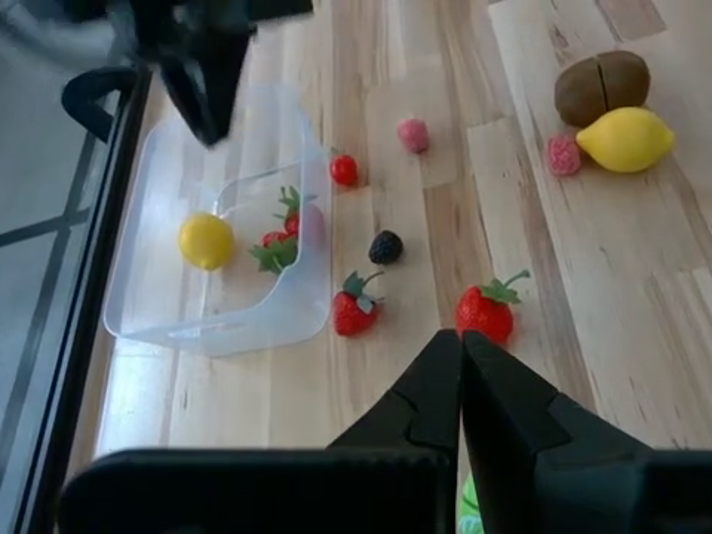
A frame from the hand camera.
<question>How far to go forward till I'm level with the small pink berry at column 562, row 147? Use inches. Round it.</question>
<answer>10 in forward.</answer>
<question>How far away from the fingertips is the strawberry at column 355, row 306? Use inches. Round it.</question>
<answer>Something like 9 in.</answer>
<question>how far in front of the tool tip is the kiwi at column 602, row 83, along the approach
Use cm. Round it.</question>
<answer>Something like 26 cm.</answer>
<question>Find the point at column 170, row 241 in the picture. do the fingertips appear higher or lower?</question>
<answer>The fingertips are lower in the picture.</answer>
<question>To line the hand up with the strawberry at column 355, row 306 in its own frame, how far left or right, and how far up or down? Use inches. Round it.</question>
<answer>The in-plane displacement from the gripper axis to the strawberry at column 355, row 306 amounts to 2 in left and 3 in down.</answer>
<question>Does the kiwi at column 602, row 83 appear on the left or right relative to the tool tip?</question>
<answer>Hmm, right.</answer>
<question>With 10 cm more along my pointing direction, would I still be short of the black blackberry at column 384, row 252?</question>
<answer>yep</answer>
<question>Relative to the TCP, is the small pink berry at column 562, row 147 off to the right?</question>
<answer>yep</answer>
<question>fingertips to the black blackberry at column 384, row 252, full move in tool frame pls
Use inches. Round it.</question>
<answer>The gripper should go 2 in left, 2 in down and 9 in forward.</answer>
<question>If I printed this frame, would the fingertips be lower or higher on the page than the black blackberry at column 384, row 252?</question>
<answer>In the frame, the fingertips appear lower than the black blackberry at column 384, row 252.</answer>
